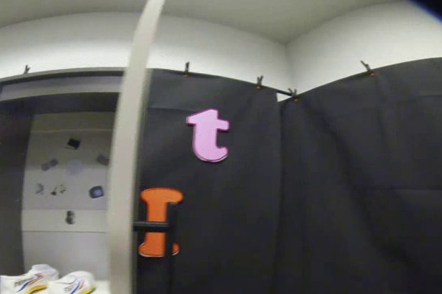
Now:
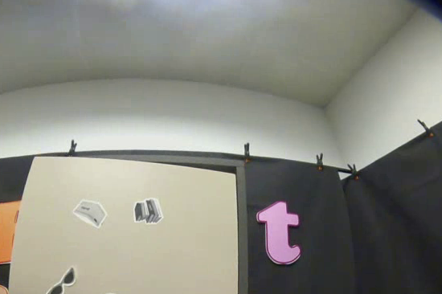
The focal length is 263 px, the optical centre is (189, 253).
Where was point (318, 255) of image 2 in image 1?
[246, 161]
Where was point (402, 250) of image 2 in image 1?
[332, 167]
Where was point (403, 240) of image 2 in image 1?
[335, 158]
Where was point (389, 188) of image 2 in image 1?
[323, 112]
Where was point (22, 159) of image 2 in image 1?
out of view
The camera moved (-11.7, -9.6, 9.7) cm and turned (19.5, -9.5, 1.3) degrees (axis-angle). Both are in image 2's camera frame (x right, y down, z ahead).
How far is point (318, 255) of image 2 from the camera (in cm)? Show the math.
In image 1: (246, 161)
Lens distortion: too large to triangulate
Depth by eye ~ 102.5 cm
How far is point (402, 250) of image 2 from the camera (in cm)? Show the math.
In image 1: (332, 167)
Lens distortion: too large to triangulate
Depth by eye ~ 81.4 cm
